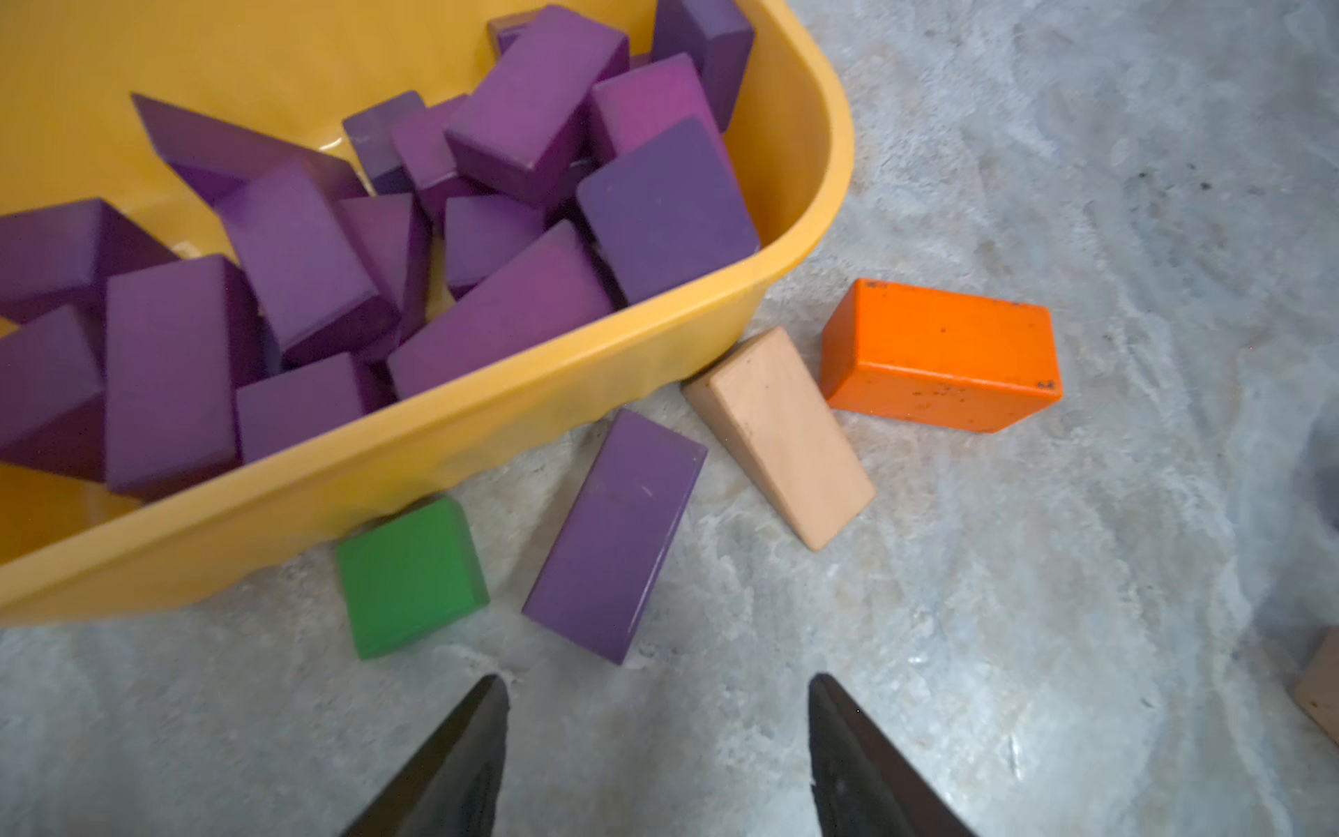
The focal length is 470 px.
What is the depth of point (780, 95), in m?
0.126
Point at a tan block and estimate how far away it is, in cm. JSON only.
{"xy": [784, 434], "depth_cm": 13.8}
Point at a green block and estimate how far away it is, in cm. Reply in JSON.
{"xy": [409, 577], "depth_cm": 12.3}
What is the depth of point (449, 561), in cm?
12.4
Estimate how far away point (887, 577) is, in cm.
14.1
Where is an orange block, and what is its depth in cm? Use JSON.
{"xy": [943, 355], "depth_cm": 13.3}
